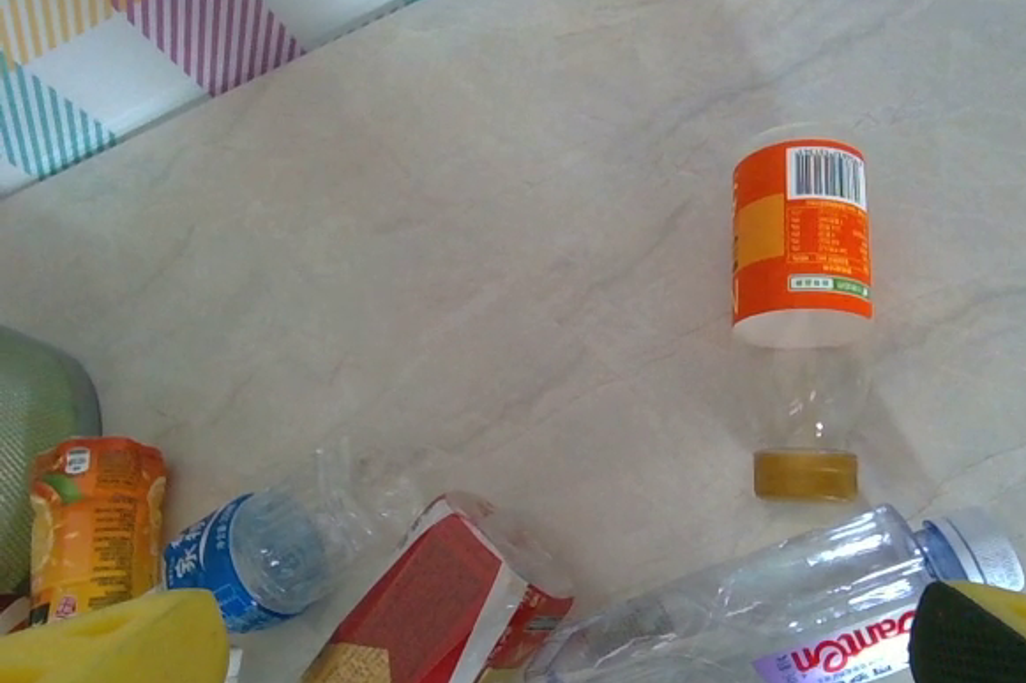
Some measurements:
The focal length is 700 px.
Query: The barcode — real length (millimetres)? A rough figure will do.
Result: approximately 33mm
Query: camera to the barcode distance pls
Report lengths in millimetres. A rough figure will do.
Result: approximately 286mm
